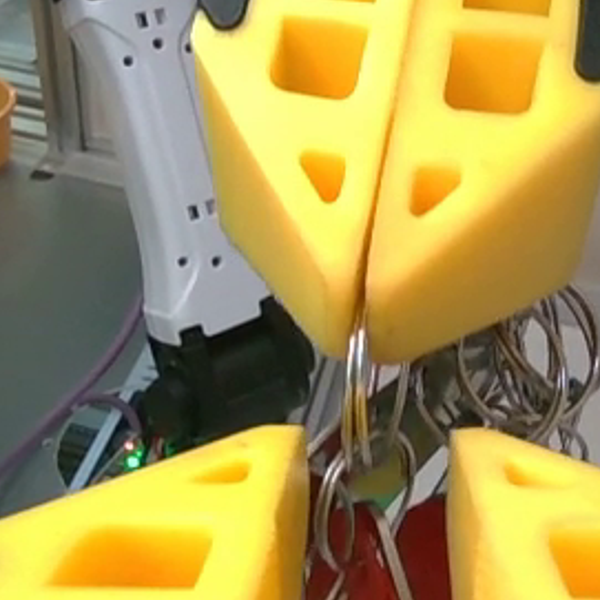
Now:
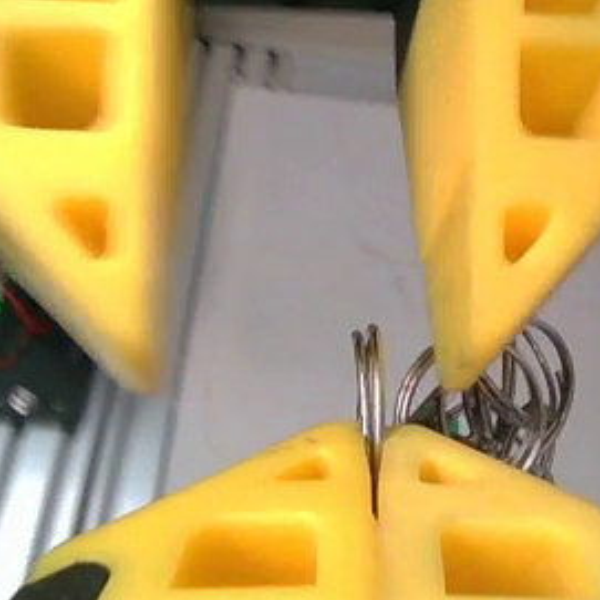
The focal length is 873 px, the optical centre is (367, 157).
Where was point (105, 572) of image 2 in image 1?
on the gripper
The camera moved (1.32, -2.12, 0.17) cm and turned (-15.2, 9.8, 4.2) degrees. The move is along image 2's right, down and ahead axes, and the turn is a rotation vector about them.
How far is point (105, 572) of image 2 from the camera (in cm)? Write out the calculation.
In image 1: it moves with the camera, so can't triangulate
Depth by eye ≈ 6.3 cm
